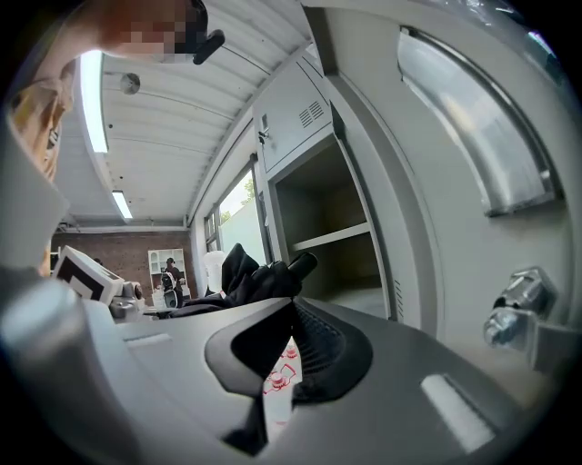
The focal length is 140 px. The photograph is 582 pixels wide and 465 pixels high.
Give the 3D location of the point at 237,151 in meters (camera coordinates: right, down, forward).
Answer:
(-0.719, -1.042, 1.591)

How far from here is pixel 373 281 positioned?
50.1cm

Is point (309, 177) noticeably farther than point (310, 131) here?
Yes

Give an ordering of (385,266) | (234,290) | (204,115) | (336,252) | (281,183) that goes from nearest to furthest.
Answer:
(234,290)
(385,266)
(281,183)
(336,252)
(204,115)

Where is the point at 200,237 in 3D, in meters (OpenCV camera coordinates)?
(-2.359, 0.184, 3.140)

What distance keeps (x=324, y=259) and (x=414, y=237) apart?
489 millimetres

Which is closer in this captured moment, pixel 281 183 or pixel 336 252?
pixel 281 183

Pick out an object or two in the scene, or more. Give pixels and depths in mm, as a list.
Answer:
- umbrella [260, 281]: 163 mm

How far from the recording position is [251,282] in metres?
0.156

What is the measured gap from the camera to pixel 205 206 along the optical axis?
110.48 inches

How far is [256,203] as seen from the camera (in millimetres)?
1606

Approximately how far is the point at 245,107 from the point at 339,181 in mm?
1533

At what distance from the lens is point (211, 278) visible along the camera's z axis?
1320 mm

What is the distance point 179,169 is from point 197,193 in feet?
2.252

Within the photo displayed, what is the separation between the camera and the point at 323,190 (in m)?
0.612

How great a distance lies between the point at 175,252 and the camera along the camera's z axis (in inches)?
127.21

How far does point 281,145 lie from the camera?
36.6 centimetres

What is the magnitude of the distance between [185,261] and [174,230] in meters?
0.973
